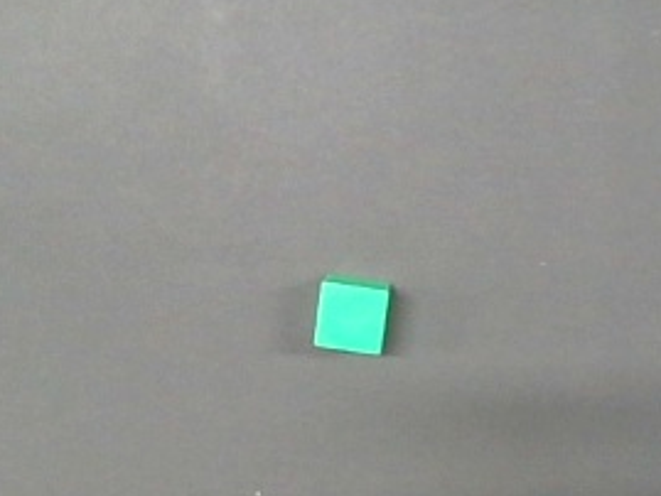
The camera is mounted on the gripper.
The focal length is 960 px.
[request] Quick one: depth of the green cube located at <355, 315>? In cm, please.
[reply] 50.8 centimetres
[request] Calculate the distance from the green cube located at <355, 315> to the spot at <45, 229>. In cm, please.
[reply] 18.2 centimetres
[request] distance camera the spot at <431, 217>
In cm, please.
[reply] 53.3 centimetres
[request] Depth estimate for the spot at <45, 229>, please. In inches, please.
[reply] 21.7 inches
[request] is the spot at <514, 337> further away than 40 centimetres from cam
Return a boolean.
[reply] True
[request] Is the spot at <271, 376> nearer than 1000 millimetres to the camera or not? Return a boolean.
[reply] True
